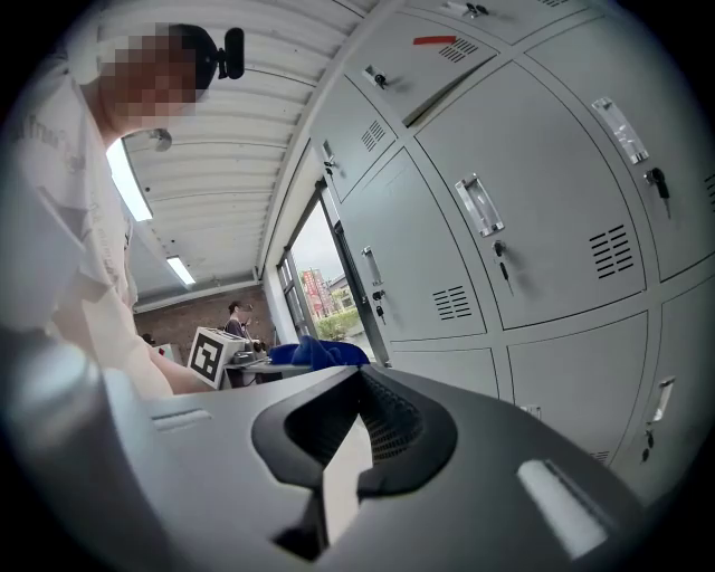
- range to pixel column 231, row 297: 383 cm
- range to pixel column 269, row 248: 315 cm
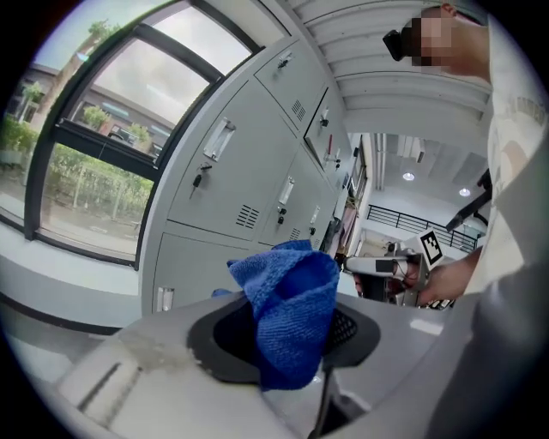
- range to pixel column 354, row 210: 145 cm
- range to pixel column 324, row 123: 46 cm
